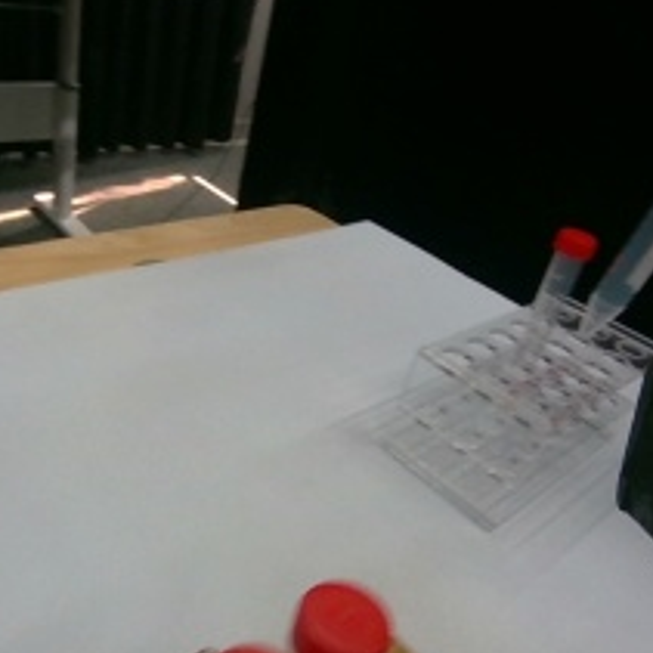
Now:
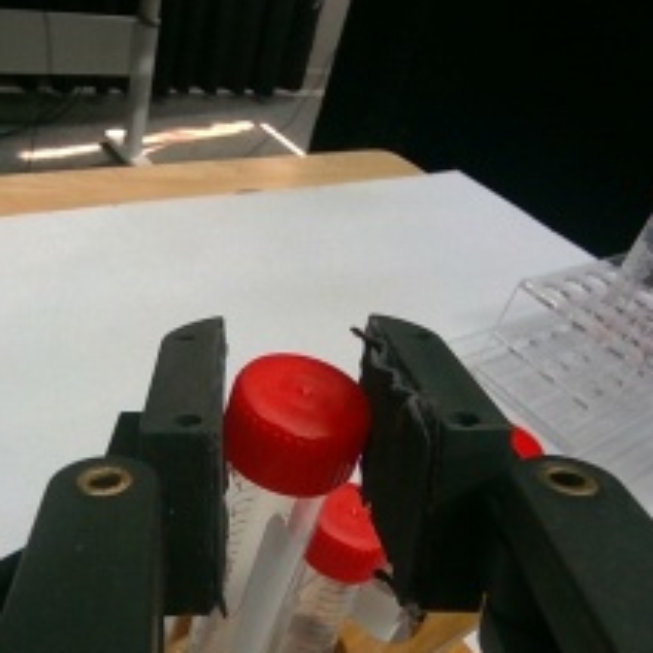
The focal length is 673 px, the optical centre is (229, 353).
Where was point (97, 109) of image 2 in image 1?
[26, 174]
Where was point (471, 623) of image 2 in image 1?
out of view
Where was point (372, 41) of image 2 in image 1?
[289, 92]
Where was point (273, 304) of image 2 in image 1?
[165, 391]
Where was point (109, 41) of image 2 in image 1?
[30, 108]
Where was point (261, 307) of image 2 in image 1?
[151, 396]
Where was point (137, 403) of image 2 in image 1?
out of view
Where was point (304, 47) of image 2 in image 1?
[230, 99]
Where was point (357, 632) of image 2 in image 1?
out of view
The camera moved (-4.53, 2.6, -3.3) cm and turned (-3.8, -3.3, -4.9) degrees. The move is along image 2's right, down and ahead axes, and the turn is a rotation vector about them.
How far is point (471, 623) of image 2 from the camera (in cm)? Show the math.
In image 1: out of view, so can't triangulate
Estimated depth ≈ 18.5 cm
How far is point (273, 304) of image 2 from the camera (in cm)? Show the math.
In image 1: (165, 391)
Lens distortion: small
Without the rotation = (165, 391) rotated by (3.8, 3.3, 4.9) degrees = (203, 342)
Parallax in x = 203 − 273 = -70 px
Pixels from centre = 203 − 229 = -26 px
Depth = (focal length × move right − pixels from centre × move ahead) / parallax = (673 × (-4.53) − (-26) × (-3.3)) / (-70) = (-3048.69 − 85.8) / (-70) = -3134.49 / (-70) = 44.8 cm
